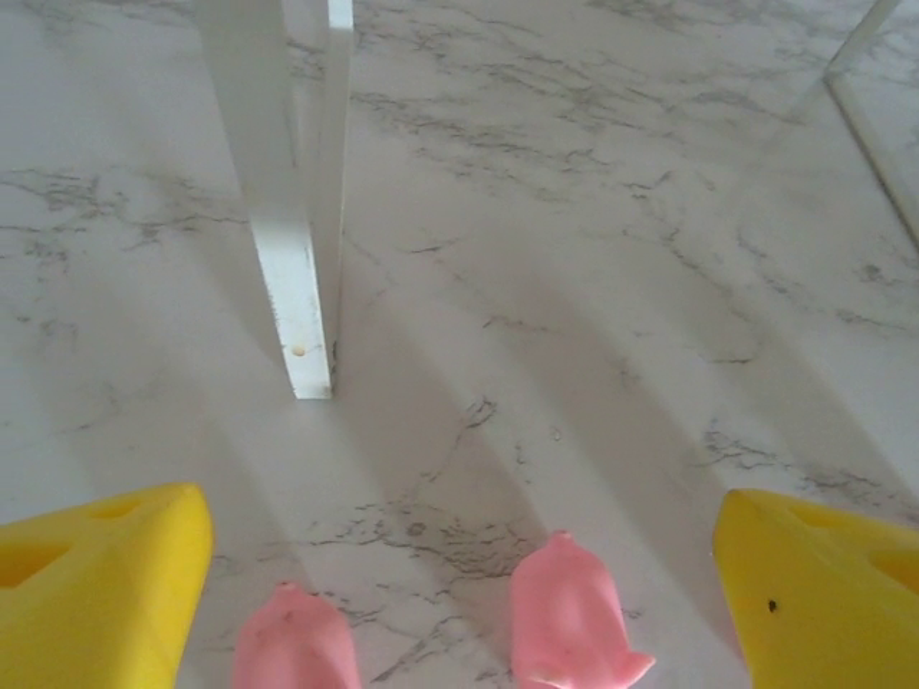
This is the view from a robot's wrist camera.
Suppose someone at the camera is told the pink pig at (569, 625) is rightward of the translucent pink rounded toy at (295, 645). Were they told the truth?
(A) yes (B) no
A
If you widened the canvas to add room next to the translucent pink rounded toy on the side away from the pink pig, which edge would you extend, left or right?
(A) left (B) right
A
